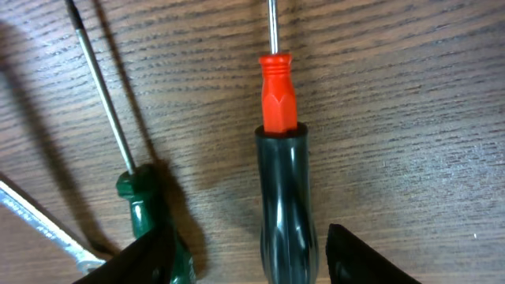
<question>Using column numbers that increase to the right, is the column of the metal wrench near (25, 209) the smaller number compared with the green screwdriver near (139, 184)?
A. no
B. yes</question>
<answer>B</answer>
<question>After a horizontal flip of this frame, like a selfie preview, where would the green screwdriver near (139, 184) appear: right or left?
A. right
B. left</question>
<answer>A</answer>
